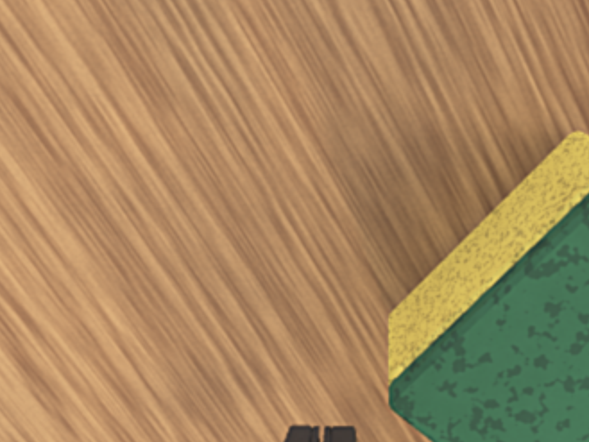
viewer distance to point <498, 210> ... 15 centimeters
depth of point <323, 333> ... 17 centimeters
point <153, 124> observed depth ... 16 centimeters
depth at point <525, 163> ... 15 centimeters
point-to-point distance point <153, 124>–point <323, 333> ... 6 centimeters
